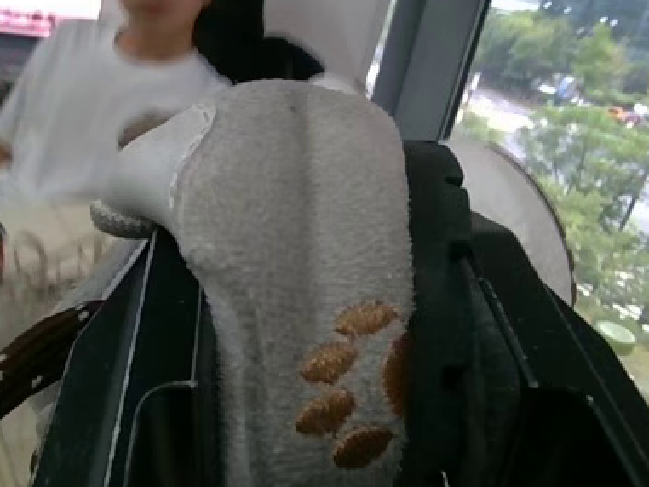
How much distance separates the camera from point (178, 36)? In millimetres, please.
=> 964 millimetres
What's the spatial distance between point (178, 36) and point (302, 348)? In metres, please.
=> 0.984 metres
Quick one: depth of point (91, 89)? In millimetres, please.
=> 950 millimetres
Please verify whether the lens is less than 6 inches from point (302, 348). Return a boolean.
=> true
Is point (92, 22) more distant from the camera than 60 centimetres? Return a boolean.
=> true
